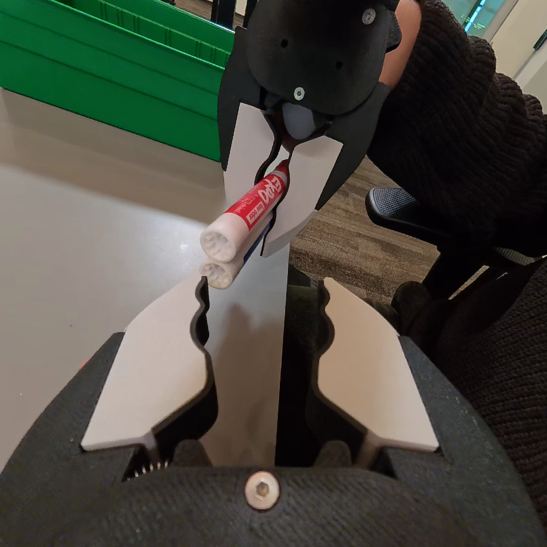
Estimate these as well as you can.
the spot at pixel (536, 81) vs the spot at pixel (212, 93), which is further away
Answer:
spot at pixel (536, 81)
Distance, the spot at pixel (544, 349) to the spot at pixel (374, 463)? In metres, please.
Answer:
0.19
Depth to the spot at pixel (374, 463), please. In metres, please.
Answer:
0.06
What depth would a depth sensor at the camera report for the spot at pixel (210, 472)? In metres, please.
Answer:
0.05
